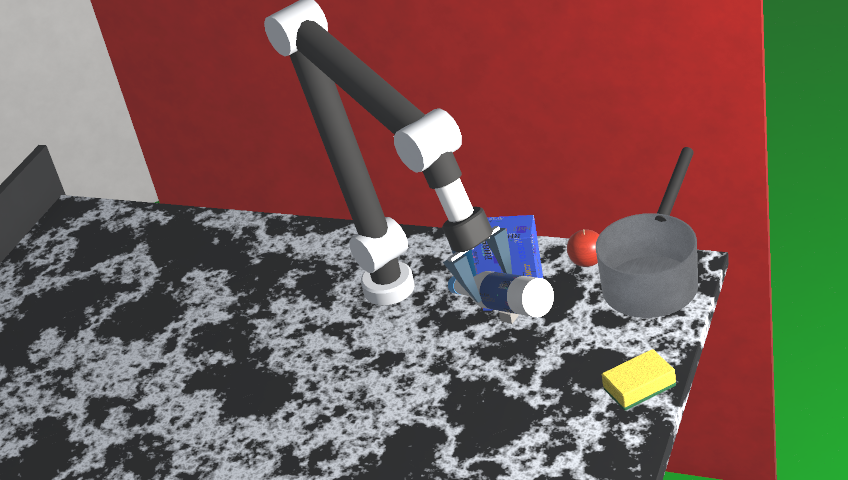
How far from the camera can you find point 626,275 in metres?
2.360

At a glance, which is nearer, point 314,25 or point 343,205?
point 314,25

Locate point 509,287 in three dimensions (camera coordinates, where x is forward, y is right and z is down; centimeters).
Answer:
(218.9, 13.1, 7.3)

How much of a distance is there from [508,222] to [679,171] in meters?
0.339

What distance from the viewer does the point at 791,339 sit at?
367.6 cm

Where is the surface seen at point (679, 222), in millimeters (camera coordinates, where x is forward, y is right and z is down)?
(2450, 438, -30)

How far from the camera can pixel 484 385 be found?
2.340 meters

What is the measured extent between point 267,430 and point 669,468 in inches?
53.24

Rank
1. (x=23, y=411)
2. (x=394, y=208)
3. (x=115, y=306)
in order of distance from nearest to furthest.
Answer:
1. (x=23, y=411)
2. (x=115, y=306)
3. (x=394, y=208)

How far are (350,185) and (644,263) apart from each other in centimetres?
53.7

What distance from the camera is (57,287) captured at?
9.068 feet

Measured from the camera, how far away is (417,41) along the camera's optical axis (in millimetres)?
2865

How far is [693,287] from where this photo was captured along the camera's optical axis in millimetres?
2412

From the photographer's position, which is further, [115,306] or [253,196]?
[253,196]

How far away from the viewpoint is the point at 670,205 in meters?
2.486

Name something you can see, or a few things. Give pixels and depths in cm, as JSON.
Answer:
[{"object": "pot", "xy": [650, 254], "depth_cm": 252.6}]

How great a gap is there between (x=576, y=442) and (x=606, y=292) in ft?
1.082

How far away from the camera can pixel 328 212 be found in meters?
3.248
